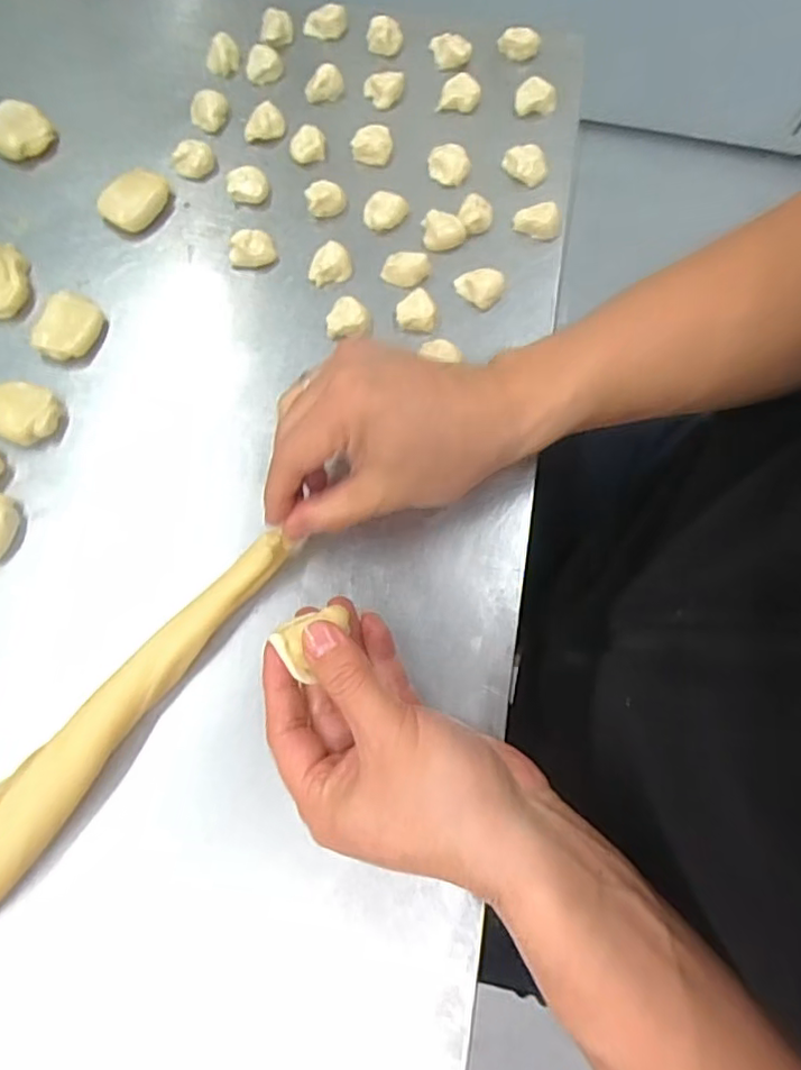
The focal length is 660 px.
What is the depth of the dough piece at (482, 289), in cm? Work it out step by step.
Edge pixels: (453, 286), (504, 286)
Real size ~ 3.3 cm
Apparent size = 504 - 453 = 51 px
Distance = focal length * real size / apparent size = 660 * 3.3 / 51 = 42.7 cm
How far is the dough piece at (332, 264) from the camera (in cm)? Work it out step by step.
Edge pixels: (330, 240), (330, 285)
Real size ~ 3.0 cm
Apparent size = 285 - 240 = 45 px
Distance = focal length * real size / apparent size = 660 * 3.0 / 45 = 44.0 cm
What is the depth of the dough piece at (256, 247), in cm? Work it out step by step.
Edge pixels: (228, 250), (276, 250)
Real size ~ 3.2 cm
Apparent size = 276 - 228 = 48 px
Distance = focal length * real size / apparent size = 660 * 3.2 / 48 = 44.0 cm
